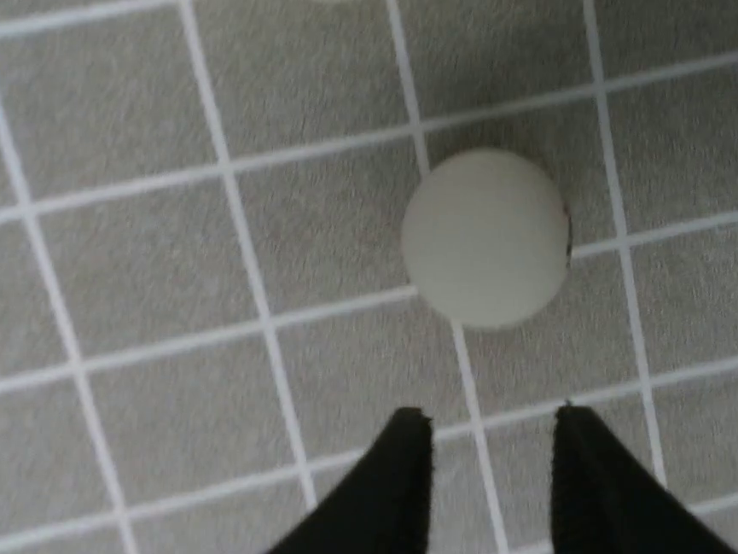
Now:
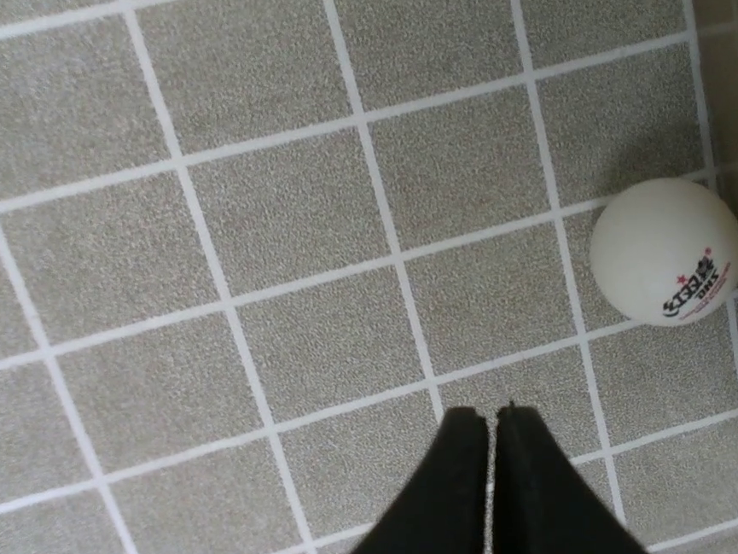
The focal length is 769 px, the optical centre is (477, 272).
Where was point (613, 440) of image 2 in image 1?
[631, 227]
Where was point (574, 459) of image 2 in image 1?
[582, 247]
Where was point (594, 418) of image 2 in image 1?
[609, 196]
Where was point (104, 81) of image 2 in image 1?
out of view
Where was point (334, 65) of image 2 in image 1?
out of view
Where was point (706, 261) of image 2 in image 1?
out of view
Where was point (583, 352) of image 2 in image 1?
[598, 108]
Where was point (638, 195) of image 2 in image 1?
out of view
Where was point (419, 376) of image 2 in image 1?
[397, 116]
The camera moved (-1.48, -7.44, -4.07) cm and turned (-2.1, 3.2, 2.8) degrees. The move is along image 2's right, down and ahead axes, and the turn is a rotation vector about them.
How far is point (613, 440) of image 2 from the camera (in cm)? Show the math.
Match in image 1: (631, 227)
Lens distortion: small
With the camera's turn undone = (631, 227) rotated by (2.1, -3.2, -2.8) degrees = (584, 193)
Disparity in y = 193 - 440 = -247 px
Pixels from centre = 193 - 272 = -79 px
Depth = (focal length × move down - pixels from centre × move ahead) / disparity = (769 × (-7.44) - (-79) × (-4.07)) / (-247) = (-5721.36 - 321.53) / (-247) = -6042.89 / (-247) = 24.5 cm
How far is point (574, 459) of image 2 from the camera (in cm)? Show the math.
Match in image 1: (582, 247)
Lens distortion: small
With the camera's turn undone = (582, 247) rotated by (2.1, -3.2, -2.8) degrees = (537, 215)
Disparity in y = 215 - 459 = -244 px
Pixels from centre = 215 - 272 = -57 px
Depth = (focal length × move down - pixels from centre × move ahead) / disparity = (769 × (-7.44) - (-57) × (-4.07)) / (-244) = (-5721.36 - 231.99) / (-244) = -5953.35 / (-244) = 24.4 cm
